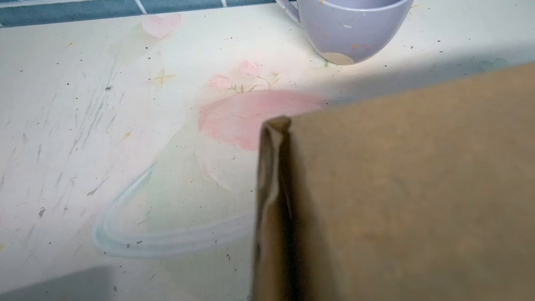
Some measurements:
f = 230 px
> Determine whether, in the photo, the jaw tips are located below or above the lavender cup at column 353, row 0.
below
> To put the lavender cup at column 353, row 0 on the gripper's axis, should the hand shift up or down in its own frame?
up
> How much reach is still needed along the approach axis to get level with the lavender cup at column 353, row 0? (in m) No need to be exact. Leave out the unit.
0.27
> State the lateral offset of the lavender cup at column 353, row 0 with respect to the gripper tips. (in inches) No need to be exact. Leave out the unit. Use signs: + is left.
-3
